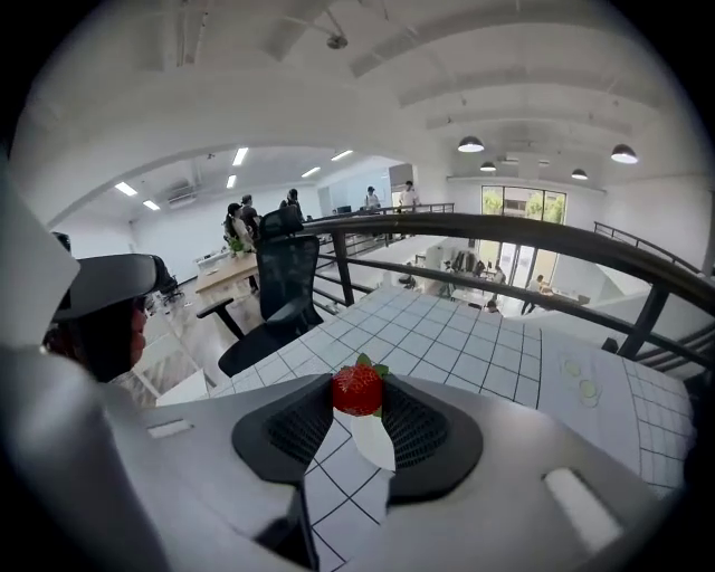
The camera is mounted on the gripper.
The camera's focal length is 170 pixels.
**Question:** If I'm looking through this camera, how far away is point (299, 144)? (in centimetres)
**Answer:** about 184.4 cm

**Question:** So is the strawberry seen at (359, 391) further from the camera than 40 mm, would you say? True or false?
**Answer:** true

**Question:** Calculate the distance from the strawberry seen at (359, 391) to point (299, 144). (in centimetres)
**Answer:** about 282.4 cm

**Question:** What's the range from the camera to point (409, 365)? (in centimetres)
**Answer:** about 32.6 cm

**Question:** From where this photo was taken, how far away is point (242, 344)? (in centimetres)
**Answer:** about 87.5 cm

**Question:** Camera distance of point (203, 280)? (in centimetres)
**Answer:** about 127.6 cm

